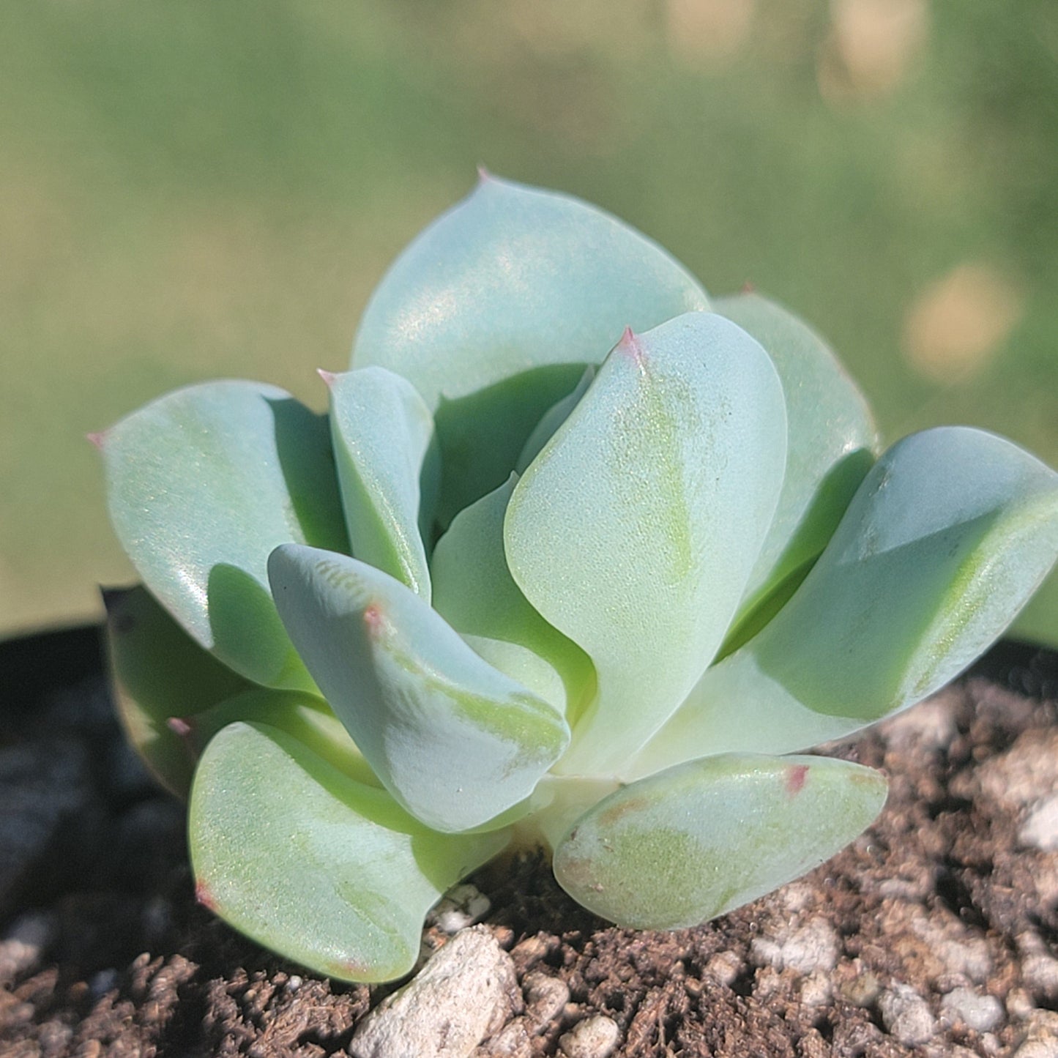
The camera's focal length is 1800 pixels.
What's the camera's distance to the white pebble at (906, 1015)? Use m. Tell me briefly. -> The camera is separated from the white pebble at (906, 1015) by 0.109 meters.
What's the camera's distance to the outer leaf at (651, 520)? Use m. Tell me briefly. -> The camera is separated from the outer leaf at (651, 520) by 0.103 meters.
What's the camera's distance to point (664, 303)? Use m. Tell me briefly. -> The camera is separated from point (664, 303) by 0.120 meters.
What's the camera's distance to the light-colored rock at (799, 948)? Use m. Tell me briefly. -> The camera is separated from the light-colored rock at (799, 948) by 0.113 meters.
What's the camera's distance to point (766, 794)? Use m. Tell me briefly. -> The camera is separated from point (766, 794) by 0.097 meters.
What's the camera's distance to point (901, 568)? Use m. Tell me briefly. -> The camera is separated from point (901, 568) by 0.107 meters.
